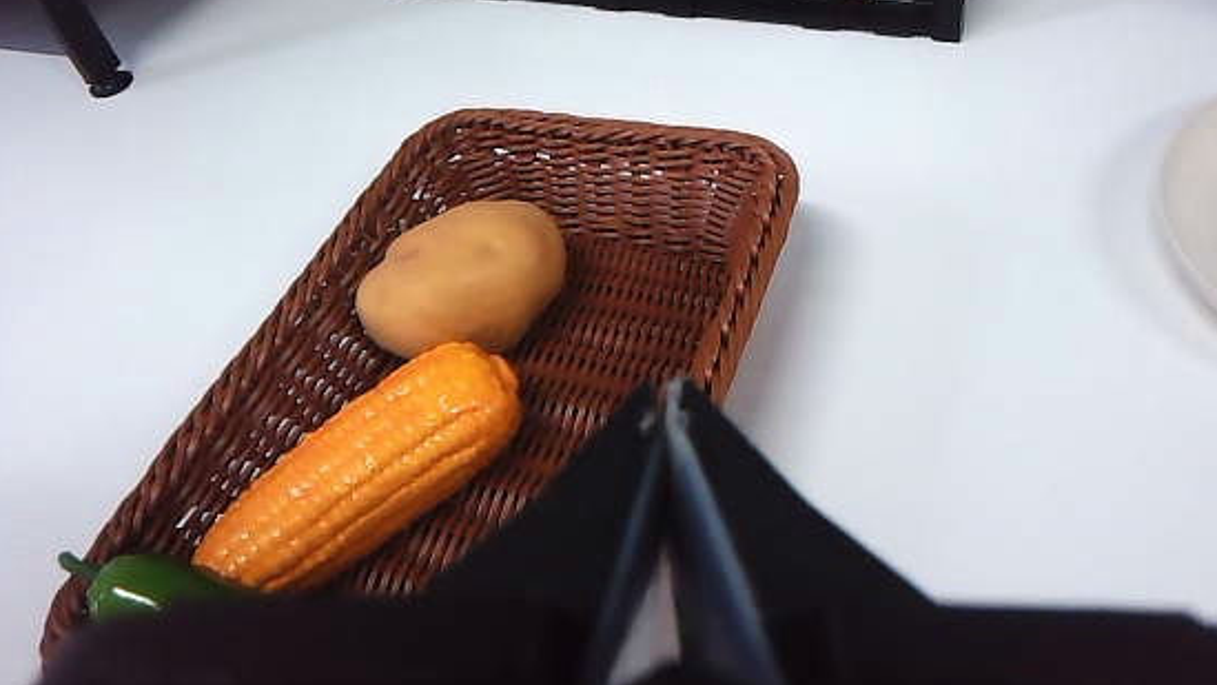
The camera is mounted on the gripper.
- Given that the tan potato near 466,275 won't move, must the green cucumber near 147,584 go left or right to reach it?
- right
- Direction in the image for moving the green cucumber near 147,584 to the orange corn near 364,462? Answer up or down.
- up
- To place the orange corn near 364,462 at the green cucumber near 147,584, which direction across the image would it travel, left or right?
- left
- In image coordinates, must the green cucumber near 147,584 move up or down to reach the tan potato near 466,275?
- up
